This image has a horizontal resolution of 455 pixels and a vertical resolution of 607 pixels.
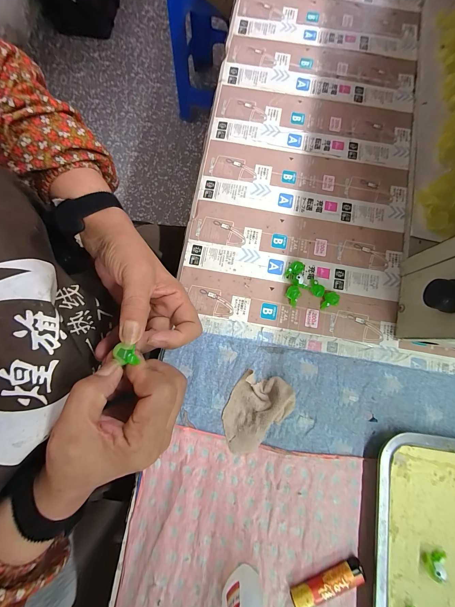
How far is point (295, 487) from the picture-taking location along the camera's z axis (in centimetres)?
28.0

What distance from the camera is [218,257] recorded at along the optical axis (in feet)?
1.066

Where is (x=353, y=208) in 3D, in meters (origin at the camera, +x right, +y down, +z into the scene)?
(0.174, -0.132, 0.336)

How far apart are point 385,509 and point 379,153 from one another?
1.463ft

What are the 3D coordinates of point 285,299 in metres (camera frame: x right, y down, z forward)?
(0.075, -0.006, 0.315)

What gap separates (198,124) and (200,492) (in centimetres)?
147.0

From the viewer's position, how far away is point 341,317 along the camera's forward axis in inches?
12.31

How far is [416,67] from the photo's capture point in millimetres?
373

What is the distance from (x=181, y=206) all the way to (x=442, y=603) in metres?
1.258

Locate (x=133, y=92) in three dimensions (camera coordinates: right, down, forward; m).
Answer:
(-0.487, -1.104, 1.268)

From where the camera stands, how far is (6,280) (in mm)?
175

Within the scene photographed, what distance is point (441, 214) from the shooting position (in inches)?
11.97

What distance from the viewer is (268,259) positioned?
1.066ft

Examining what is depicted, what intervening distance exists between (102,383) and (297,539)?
10.94 inches

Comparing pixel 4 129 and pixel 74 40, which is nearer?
pixel 4 129

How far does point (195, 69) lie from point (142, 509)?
1768mm

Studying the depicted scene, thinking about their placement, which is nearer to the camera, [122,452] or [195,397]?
[122,452]

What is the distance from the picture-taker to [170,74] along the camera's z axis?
50.25 inches

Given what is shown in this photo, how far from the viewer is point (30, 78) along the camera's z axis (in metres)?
0.244

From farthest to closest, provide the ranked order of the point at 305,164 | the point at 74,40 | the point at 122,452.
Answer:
the point at 74,40 > the point at 305,164 > the point at 122,452

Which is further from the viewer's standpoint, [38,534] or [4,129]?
[4,129]

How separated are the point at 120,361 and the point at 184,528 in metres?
0.219

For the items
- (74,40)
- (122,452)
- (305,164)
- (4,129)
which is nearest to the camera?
(122,452)
